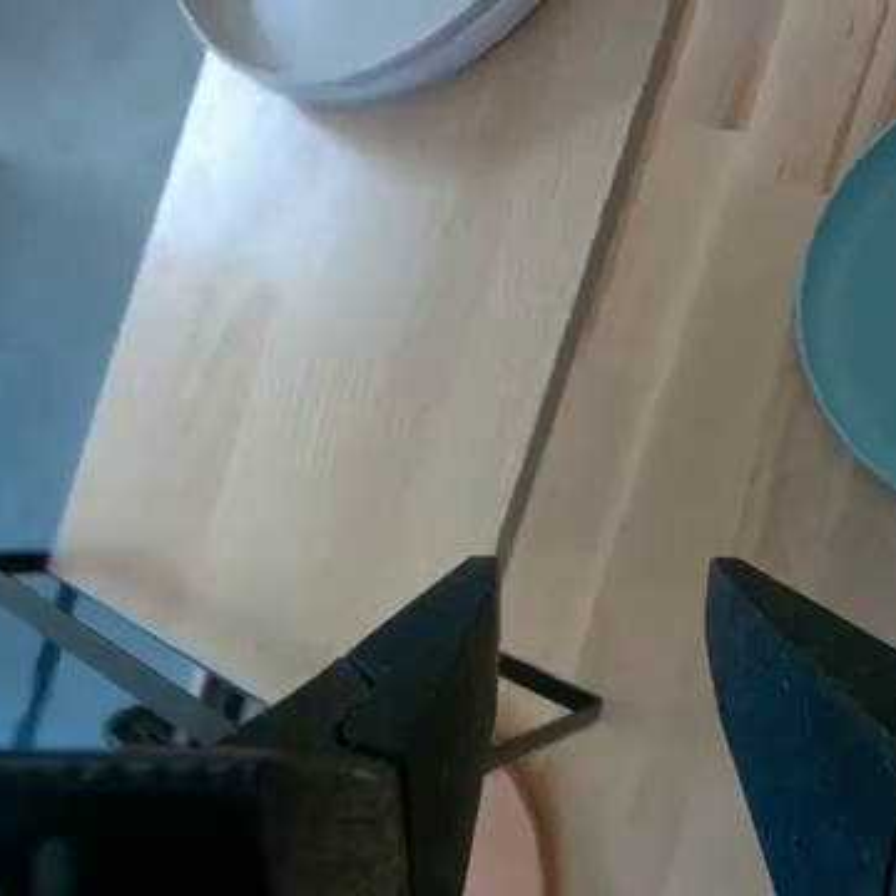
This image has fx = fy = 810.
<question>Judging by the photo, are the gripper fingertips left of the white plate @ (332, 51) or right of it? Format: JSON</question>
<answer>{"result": "right"}</answer>
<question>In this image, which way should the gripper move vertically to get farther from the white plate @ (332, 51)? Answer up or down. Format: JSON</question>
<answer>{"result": "down"}</answer>
